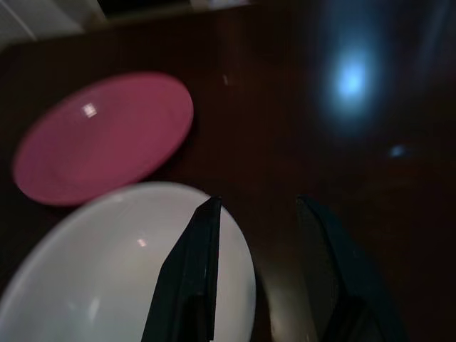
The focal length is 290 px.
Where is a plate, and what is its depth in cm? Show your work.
Location: (60, 171)
Edge pixels: (13, 176), (191, 100)
Apparent span = √((191 - 13)² + (176 - 100)²) = 194 px
True span ≈ 19.9 cm
Depth = focal length · true span / apparent span = 290 · 19.9 / 194 = 29.7 cm
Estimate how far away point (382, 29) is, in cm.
35.3
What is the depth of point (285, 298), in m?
0.182
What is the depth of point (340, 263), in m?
0.070
